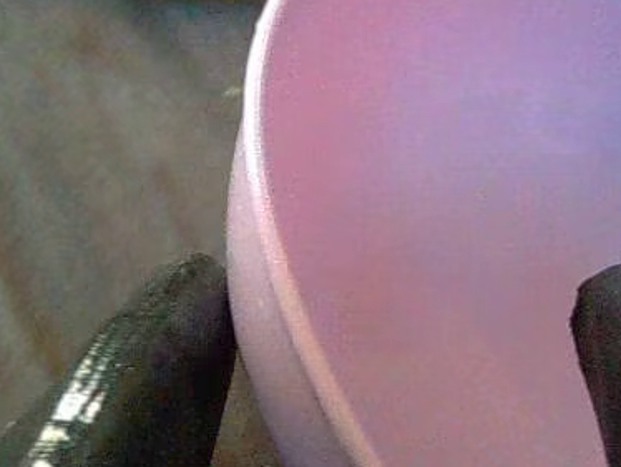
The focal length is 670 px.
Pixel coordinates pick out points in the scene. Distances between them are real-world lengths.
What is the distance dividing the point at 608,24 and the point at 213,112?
0.297ft

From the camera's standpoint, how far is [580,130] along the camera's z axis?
0.158 meters

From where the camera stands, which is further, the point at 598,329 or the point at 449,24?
the point at 449,24

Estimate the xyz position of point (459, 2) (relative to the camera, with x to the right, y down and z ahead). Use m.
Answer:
(0.029, -0.044, 0.129)

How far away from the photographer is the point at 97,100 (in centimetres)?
14.5

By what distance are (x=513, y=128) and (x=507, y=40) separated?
22 millimetres

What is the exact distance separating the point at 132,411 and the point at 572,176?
12.8 cm

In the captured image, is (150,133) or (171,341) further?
(150,133)

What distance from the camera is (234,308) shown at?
0.283 ft

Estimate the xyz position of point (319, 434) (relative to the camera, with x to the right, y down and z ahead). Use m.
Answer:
(0.001, 0.020, 0.065)

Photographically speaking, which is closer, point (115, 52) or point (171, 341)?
point (171, 341)

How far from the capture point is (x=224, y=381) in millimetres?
95

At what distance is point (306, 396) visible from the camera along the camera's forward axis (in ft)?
0.216

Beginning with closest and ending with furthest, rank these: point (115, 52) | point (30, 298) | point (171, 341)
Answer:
point (171, 341) < point (30, 298) < point (115, 52)

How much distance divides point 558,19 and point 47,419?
12.7 cm

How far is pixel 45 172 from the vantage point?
0.131 m

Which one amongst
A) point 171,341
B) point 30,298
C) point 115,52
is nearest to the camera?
point 171,341

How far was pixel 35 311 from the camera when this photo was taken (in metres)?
0.115

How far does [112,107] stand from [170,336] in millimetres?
83

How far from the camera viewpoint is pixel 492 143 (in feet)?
0.497

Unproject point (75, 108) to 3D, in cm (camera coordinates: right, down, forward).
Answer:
(-4.8, -2.5, 14.2)

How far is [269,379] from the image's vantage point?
0.075m

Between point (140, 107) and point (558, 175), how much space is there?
0.098 metres
